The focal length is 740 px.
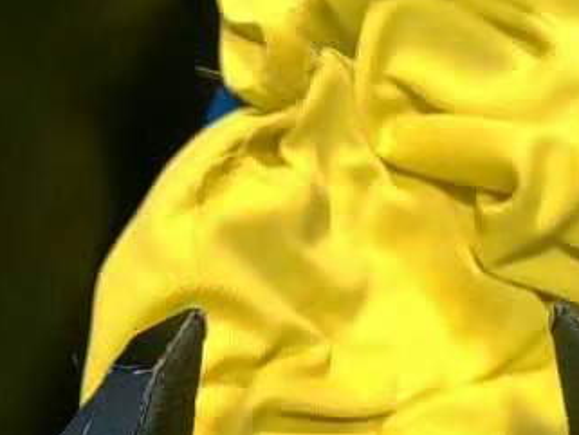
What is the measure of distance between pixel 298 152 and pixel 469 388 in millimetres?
74

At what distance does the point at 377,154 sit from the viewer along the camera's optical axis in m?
0.202

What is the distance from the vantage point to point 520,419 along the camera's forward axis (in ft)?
0.508

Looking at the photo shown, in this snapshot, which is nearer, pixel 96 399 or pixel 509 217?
pixel 96 399

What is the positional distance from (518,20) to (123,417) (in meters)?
0.161

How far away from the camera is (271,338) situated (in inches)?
6.71

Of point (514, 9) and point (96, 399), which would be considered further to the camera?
point (514, 9)

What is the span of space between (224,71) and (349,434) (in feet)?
0.336

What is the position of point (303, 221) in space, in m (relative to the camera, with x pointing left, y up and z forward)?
(-0.004, -0.001, 0.183)

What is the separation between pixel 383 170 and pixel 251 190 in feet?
0.125

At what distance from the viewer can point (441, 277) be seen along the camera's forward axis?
0.186 metres

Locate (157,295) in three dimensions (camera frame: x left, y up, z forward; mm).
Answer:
(30, -18, 170)

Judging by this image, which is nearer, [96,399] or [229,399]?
[96,399]

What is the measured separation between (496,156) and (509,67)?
30 mm

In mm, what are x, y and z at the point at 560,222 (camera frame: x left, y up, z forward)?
(-63, -1, 172)

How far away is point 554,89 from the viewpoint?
7.27 inches

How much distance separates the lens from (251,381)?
0.164 metres

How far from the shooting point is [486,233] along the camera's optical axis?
0.184 m

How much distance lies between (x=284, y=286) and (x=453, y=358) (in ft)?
0.144

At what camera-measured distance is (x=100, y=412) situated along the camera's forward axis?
83 mm

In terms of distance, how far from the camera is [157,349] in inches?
3.80
